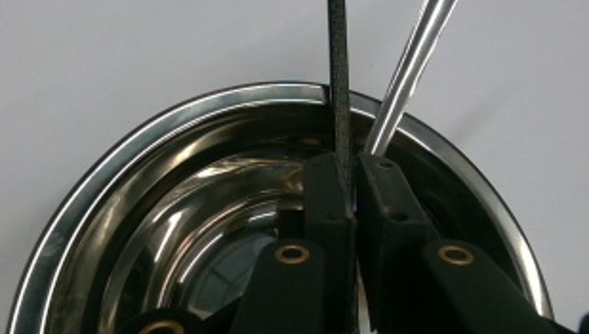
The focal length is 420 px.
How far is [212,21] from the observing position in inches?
7.71

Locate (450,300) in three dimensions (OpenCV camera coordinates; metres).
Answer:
(0.023, 0.020, 0.060)

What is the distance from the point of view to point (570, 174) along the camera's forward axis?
0.664 ft

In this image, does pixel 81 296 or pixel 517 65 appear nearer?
pixel 81 296

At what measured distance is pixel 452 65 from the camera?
8.40 inches

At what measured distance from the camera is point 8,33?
17.6 cm

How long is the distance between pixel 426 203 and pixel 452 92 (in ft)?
0.325

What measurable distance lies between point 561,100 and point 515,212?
7.9cm

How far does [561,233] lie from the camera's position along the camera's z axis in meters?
0.188

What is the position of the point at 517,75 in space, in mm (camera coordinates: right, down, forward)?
(122, -50, 221)

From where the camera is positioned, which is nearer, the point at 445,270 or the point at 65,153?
the point at 445,270

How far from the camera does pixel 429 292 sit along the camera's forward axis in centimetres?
6.8

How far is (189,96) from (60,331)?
108 mm

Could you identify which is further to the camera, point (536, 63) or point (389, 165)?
point (536, 63)

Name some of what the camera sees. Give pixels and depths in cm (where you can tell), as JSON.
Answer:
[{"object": "polished silver metal rod", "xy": [426, 25], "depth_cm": 12.3}, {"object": "thin black textured stick", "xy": [336, 46]}]

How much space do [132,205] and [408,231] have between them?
0.076 meters

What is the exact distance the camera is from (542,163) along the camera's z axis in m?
0.202

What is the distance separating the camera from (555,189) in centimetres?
19.7
